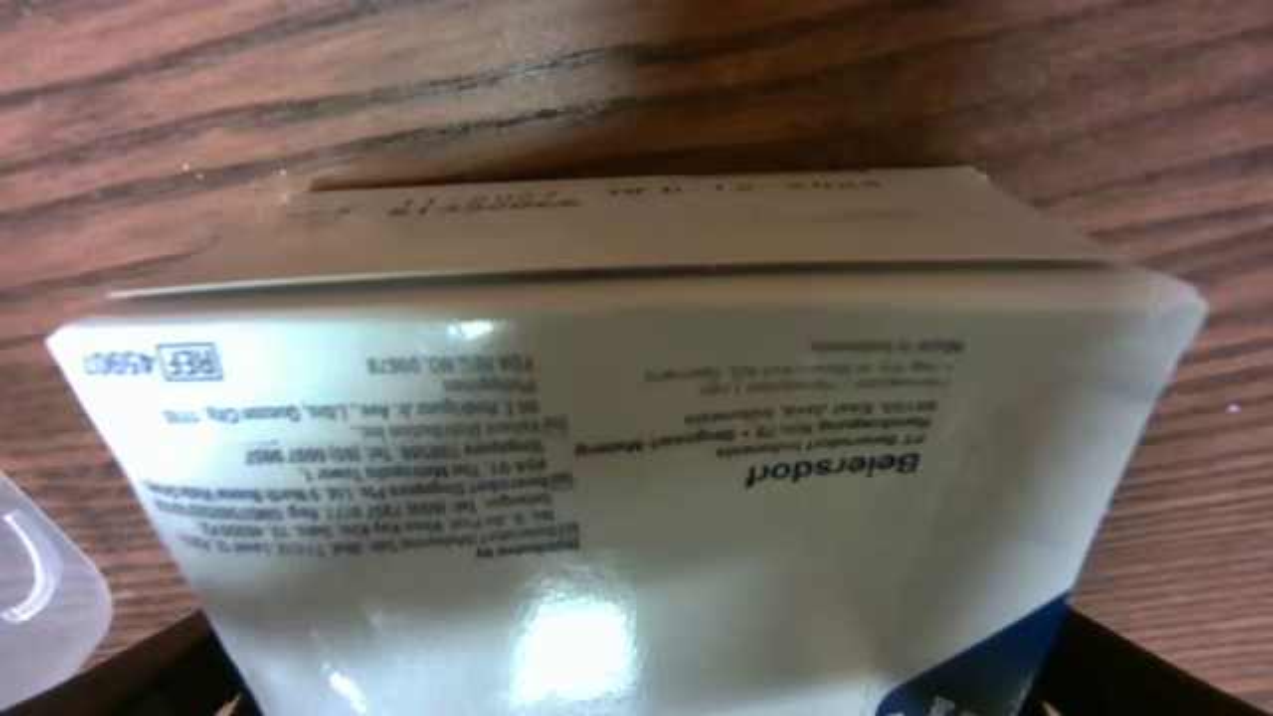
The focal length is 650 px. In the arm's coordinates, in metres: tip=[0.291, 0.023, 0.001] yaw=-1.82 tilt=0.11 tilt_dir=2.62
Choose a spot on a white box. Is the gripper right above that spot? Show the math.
White box: at (607, 446)
Going straight down, the gripper lands at: (632, 537)
Gap right in the picture ≈ -0.001 m
Gap up in the picture ≈ 0.047 m
Picture right, in the arm's axes = (cos(yaw), sin(yaw)) = (cos(-1.82), sin(-1.82)) = (-0.247, -0.969)
Picture up, in the arm's axes = (-sin(yaw), cos(yaw)) = (0.969, -0.247)
Move = gap right × picture right + gap up × picture up = -0.001 × (-0.247, -0.969) + 0.047 × (0.969, -0.247) = (0.046, -0.011) m
Goal = tip + move = (0.291, 0.023) + (0.046, -0.011) = (0.337, 0.012) m
Length of the move = √(0.046² + (-0.011)²) = 0.047 m
Lined up (within 0.02 m)? 0.047 ≥ 0.02, so no
